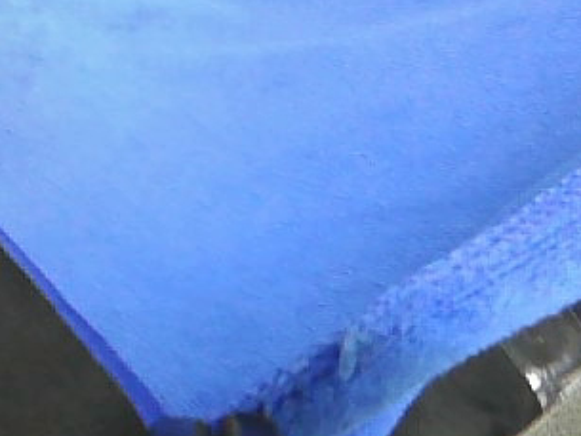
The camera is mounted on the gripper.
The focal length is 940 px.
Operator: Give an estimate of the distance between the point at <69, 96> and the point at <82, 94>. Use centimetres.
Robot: 0.7 cm
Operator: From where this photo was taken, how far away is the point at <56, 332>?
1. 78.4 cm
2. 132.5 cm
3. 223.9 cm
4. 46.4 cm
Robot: 4
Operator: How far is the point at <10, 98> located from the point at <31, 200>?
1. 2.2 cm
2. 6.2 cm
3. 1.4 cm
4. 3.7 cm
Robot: 2
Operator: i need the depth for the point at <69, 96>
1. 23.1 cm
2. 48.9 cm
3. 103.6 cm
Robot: 2
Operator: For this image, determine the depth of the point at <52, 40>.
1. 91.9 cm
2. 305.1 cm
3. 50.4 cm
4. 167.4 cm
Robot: 3
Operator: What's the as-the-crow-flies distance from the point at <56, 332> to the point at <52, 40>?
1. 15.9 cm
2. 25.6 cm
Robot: 1
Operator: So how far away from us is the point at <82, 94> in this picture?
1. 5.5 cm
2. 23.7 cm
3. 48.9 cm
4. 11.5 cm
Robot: 3
